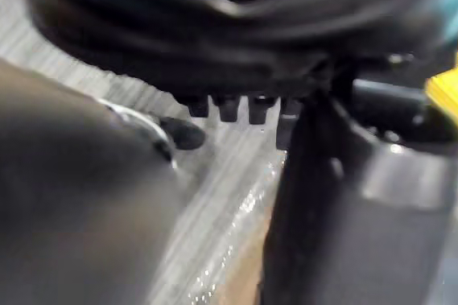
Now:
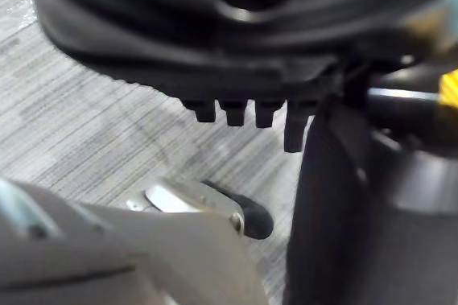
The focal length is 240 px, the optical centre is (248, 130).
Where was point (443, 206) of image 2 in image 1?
moved
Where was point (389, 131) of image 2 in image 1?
on the gripper
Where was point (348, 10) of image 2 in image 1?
moved
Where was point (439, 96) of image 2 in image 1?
moved
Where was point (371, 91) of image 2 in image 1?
moved
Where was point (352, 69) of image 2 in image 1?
on the gripper
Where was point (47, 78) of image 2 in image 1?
out of view
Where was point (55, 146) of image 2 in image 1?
out of view
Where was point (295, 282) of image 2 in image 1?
on the gripper
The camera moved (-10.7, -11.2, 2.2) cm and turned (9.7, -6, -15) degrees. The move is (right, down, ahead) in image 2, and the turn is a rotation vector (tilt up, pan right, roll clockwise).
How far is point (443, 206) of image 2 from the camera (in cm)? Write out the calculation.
Match in image 1: it moved, so can't triangulate
Estimated depth ~ 3.7 cm
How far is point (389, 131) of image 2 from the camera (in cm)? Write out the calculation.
Match in image 1: it moves with the camera, so can't triangulate
Estimated depth ~ 4.0 cm
